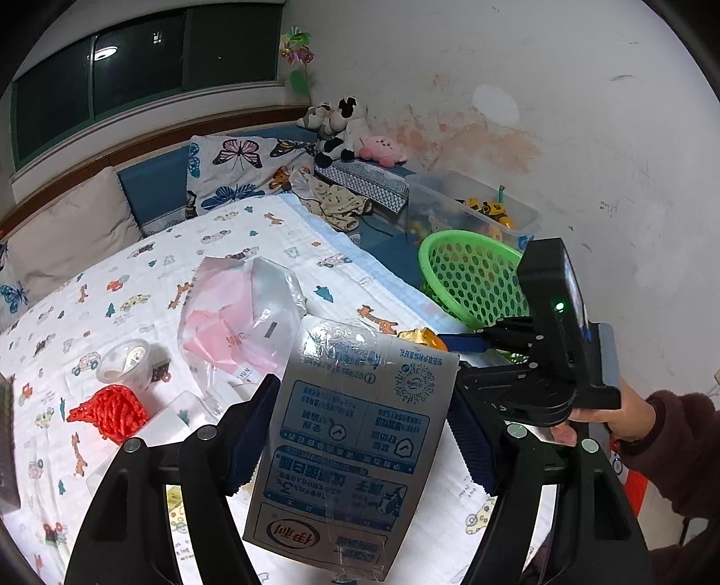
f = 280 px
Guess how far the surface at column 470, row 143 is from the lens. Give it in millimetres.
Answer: 879 mm
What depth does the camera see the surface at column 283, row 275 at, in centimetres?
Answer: 20.9 cm
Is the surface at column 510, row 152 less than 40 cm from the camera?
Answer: No
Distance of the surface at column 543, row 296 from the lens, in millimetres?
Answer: 129 mm
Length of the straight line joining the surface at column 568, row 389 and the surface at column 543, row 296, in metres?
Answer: 0.065 m
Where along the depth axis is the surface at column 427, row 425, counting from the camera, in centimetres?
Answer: 9.2 cm
